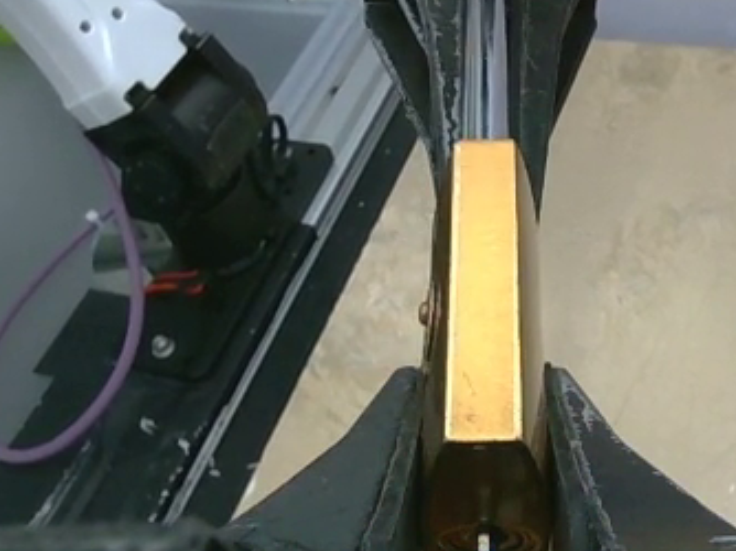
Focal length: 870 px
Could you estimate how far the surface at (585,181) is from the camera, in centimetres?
Roughly 56.3 centimetres from the viewpoint.
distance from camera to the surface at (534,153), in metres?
Its depth is about 0.166 metres.
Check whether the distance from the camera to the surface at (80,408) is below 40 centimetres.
no
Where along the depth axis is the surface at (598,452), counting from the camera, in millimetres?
Looks like 98 millimetres.
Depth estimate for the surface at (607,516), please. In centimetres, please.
I'd say 8.0 centimetres.
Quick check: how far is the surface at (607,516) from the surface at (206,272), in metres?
roughly 0.503 metres
